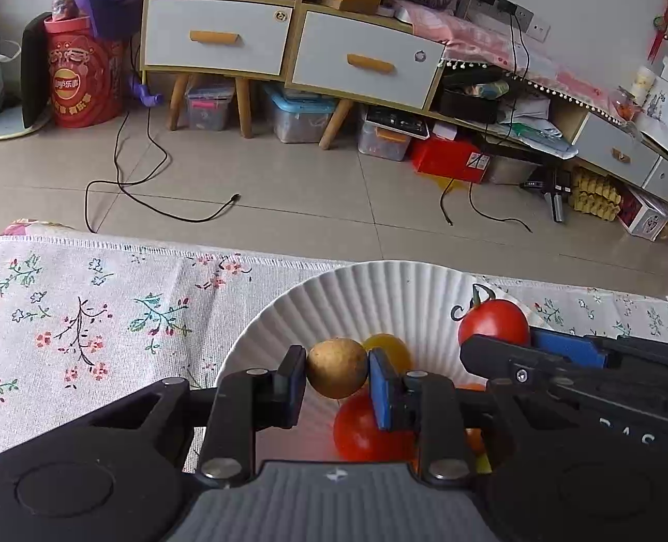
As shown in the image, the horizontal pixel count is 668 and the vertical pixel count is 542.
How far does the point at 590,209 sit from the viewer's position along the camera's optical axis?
1218mm

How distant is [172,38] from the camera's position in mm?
740

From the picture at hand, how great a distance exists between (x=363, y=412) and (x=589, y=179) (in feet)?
4.696

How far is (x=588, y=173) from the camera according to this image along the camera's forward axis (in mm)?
1163

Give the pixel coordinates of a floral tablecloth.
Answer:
[79, 307]

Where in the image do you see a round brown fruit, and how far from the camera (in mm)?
[338, 368], 138 mm

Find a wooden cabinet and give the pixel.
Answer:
(291, 44)

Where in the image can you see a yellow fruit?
[389, 349]

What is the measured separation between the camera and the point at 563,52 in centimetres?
103.1

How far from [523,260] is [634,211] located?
0.846 m

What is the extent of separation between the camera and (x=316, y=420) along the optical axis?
0.164m

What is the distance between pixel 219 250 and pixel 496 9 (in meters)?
1.211

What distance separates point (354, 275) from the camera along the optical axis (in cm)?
20.2

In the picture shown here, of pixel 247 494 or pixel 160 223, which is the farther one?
pixel 160 223

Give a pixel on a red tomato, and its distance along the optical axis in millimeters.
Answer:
(366, 429), 140 millimeters

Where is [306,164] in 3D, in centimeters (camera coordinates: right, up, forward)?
(-7.1, 27.7, 97.3)

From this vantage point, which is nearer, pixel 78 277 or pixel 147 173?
pixel 78 277

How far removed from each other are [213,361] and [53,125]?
1138 mm

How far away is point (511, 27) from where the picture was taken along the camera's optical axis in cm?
92.9

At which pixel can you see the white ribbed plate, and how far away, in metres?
(348, 297), 0.197 metres

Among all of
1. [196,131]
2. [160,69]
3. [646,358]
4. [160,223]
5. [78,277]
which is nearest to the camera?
[646,358]

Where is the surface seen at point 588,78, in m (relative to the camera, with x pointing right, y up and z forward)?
(0.945, 0.717, 1.071)

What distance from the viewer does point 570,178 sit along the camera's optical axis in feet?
3.644
